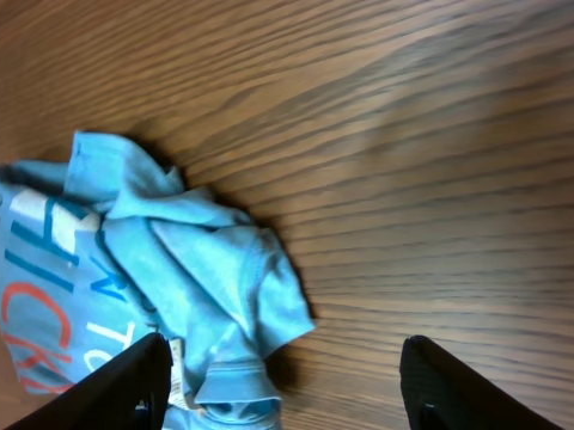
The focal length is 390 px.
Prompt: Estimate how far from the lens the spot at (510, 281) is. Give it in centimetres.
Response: 17.2 cm

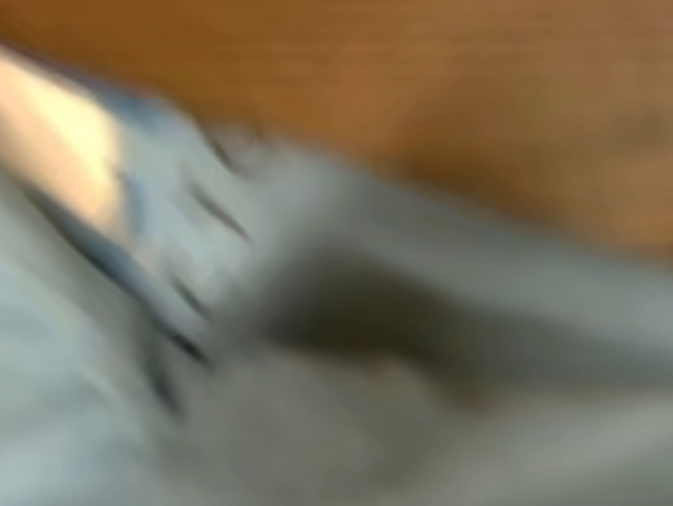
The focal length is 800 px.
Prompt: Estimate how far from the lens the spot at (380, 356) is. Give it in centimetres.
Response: 17.5 cm

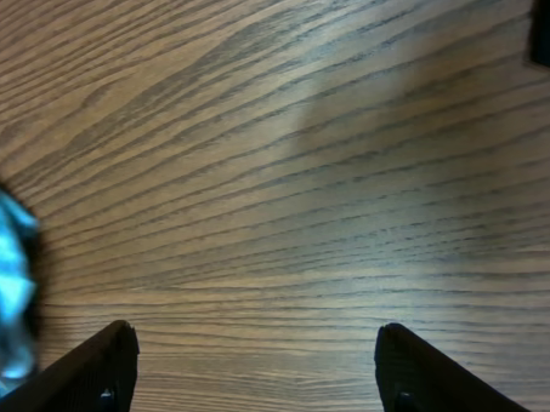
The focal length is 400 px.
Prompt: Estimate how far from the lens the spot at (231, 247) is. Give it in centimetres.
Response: 21.2 cm

